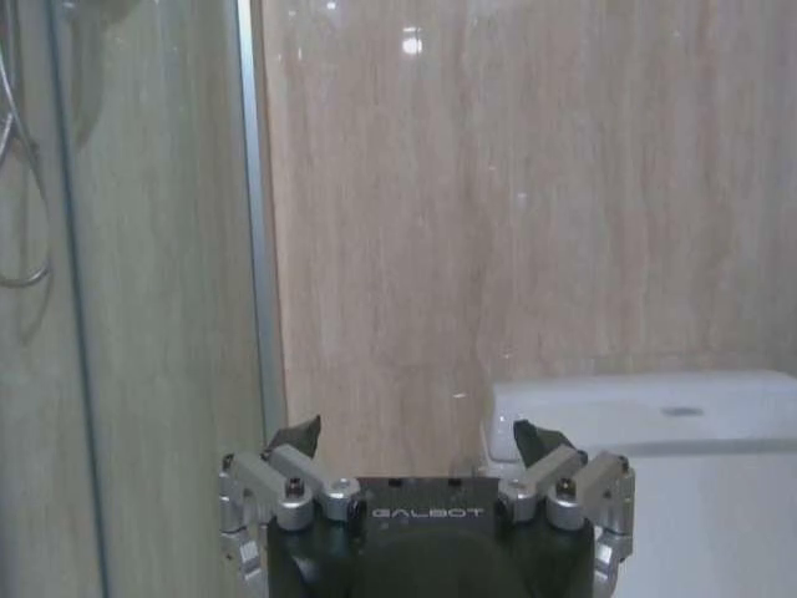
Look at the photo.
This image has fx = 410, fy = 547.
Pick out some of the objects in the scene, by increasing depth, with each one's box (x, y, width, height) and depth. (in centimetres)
- white toilet: [482, 371, 315, 227], 41.4 cm
- silver shower hose: [0, 40, 51, 249], 75.6 cm

